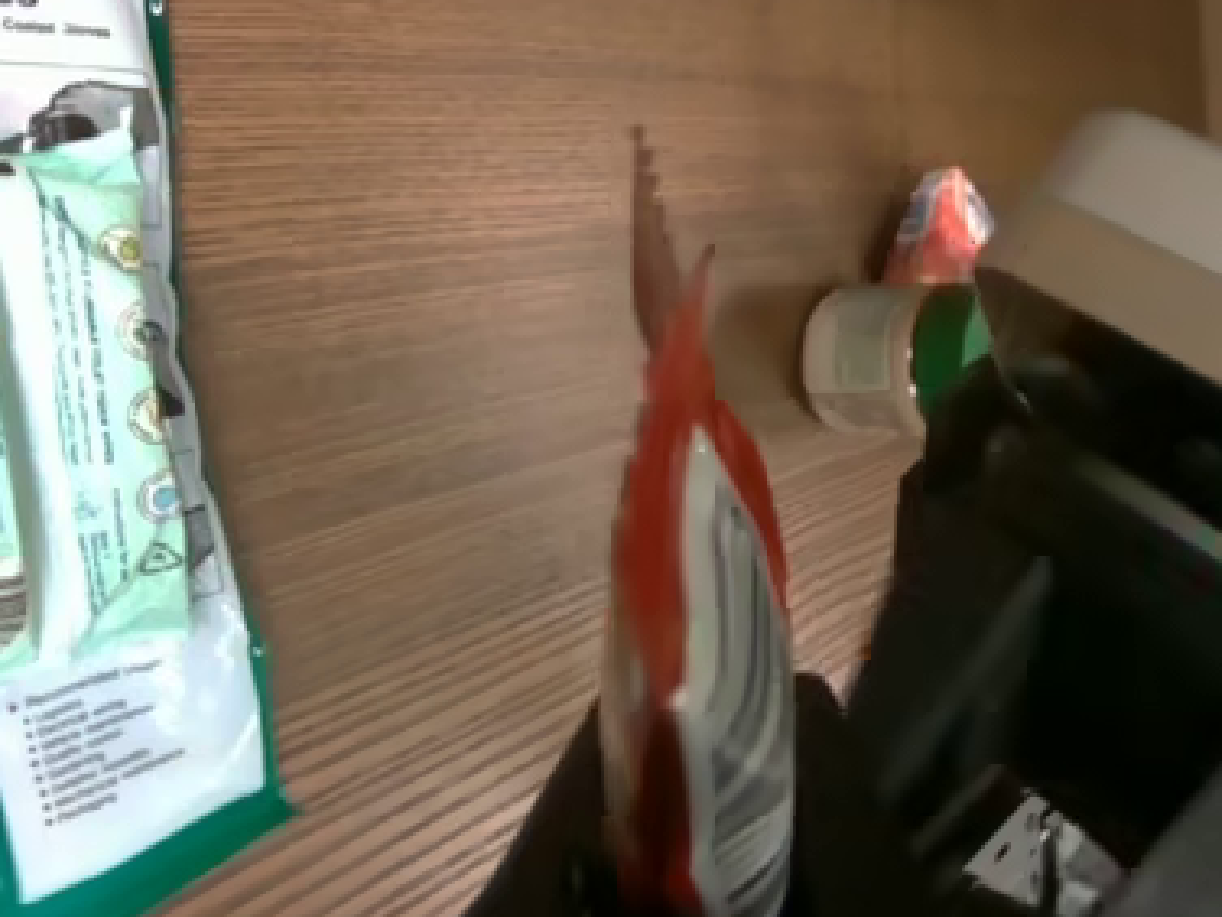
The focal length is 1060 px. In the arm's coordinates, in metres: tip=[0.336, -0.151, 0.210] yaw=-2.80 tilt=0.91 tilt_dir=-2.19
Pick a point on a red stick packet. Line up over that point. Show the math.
Red stick packet: at (726, 788)
Spot straight below the gripper: (75, 523)
Offset right in the picture ≈ -0.018 m (measured parallel to the ground, though from here the point appears right of the landing spot)
Offset up in the picture ≈ 0.005 m (measured parallel to the ground, though from here the point appears below the landing spot)
Picture right, in the arm's axes = (cos(yaw), sin(yaw)) = (cos(-2.80), sin(-2.80)) = (-0.942, -0.335)
Picture up, in the arm's axes = (-sin(yaw), cos(yaw)) = (0.335, -0.942)
Move = offset right × picture right + offset up × picture up = -0.018 × (-0.942, -0.335) + 0.005 × (0.335, -0.942) = (0.019, 0.001) m
Target = tip + move = (0.336, -0.151) + (0.019, 0.001) = (0.355, -0.150) m
Distance to move = √(0.019² + 0.001²) = 0.019 m
Lined up before moving (within 0.02 m)? 0.019 < 0.02, so yes
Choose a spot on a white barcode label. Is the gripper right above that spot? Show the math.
White barcode label: at (739, 658)
Spot straight below the gripper: (75, 523)
Offset right in the picture ≈ -0.015 m (measured parallel to the ground, though from here the point appears right of the landing spot)
Offset up in the picture ≈ 0.013 m (measured parallel to the ground, though from here the point appears below the landing spot)
Picture right, in the arm's axes = (cos(yaw), sin(yaw)) = (cos(-2.80), sin(-2.80)) = (-0.942, -0.335)
Picture up, in the arm's axes = (-sin(yaw), cos(yaw)) = (0.335, -0.942)
Move = offset right × picture right + offset up × picture up = -0.015 × (-0.942, -0.335) + 0.013 × (0.335, -0.942) = (0.018, -0.007) m
Target = tip + move = (0.336, -0.151) + (0.018, -0.007) = (0.354, -0.158) m
Distance to move = √(0.018² + (-0.007)²) = 0.019 m
Lined up (within 0.02 m)? 0.019 < 0.02, so yes
